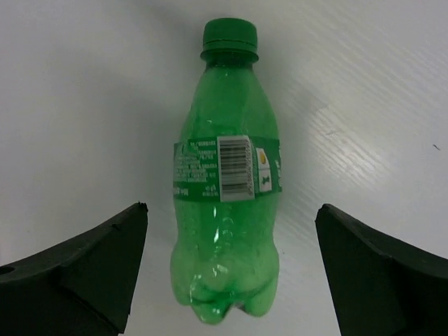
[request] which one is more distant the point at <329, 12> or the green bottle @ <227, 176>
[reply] The point at <329, 12>
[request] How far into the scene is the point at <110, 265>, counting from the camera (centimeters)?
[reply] 11cm
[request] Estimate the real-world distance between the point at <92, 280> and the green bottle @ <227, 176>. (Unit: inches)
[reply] 3in
